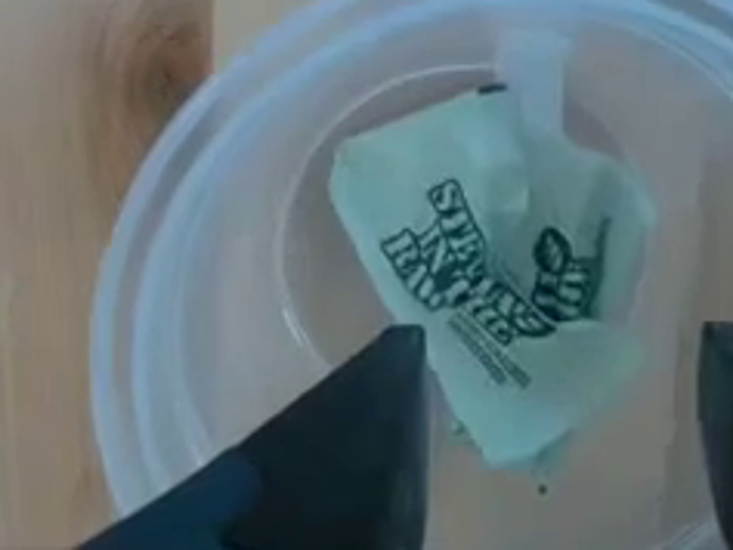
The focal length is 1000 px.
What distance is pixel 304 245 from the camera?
174 millimetres

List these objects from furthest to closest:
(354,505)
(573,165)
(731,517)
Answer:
(573,165) > (731,517) > (354,505)

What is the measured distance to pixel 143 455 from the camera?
5.09 inches

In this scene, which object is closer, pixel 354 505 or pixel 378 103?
pixel 354 505

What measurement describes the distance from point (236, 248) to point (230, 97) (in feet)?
0.184

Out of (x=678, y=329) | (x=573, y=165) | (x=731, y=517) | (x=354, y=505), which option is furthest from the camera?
(x=678, y=329)

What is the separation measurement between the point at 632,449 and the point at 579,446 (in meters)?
0.011

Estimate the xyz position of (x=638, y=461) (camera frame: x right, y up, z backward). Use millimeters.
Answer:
(53, -36, -194)

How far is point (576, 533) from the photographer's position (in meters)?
0.198

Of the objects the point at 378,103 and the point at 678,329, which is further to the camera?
the point at 678,329

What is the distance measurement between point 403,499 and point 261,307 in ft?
0.305

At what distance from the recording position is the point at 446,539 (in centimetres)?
19.7

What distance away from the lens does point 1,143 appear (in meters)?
0.171

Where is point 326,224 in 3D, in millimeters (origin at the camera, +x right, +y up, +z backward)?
(-6, 9, -173)

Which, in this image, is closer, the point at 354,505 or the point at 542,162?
the point at 354,505

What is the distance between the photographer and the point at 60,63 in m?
0.167

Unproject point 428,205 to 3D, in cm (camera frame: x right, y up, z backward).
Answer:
(1.0, 1.1, -15.8)

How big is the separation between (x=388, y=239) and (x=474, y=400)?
0.029m

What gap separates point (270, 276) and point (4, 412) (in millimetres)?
53

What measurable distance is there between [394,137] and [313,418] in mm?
81

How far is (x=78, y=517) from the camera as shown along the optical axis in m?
0.192

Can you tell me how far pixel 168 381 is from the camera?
0.427ft

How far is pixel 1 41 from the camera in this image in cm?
16.6
